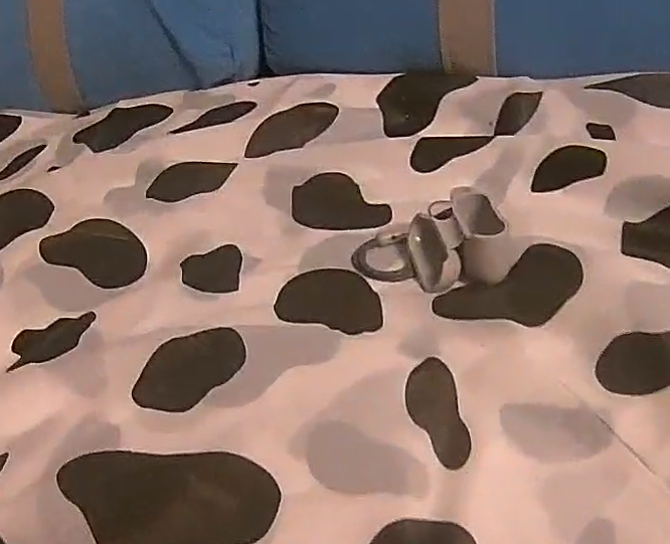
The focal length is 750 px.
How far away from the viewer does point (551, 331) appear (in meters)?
0.347

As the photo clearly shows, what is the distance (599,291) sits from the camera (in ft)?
1.171

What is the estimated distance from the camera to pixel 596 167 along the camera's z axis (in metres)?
0.442

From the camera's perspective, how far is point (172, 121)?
62.8 centimetres

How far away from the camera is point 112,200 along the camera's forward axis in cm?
51.6

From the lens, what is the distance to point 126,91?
68.1 cm

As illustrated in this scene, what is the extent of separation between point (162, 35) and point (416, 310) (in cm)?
39.6

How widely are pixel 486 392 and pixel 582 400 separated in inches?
1.73

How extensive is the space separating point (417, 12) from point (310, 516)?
421mm

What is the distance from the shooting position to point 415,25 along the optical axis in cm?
58.0

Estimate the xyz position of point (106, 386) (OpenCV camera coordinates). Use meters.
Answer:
(-0.120, 0.056, 0.378)

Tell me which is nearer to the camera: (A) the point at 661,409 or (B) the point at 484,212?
(A) the point at 661,409

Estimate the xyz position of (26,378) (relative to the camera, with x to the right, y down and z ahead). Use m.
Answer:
(-0.170, 0.053, 0.385)

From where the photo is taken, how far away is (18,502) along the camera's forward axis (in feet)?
1.028

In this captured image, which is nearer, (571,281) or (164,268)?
(571,281)

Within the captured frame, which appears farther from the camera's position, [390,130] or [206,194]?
[390,130]

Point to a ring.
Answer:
(451, 247)

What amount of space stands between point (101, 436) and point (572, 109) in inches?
14.76
